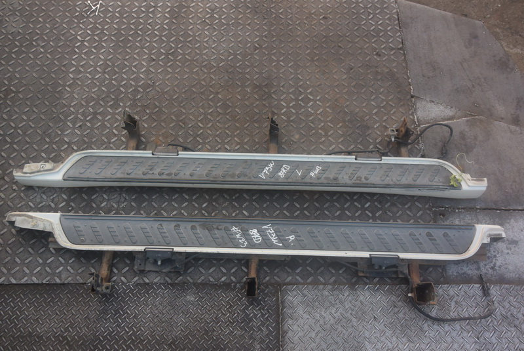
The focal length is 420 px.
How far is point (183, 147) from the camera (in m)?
1.748
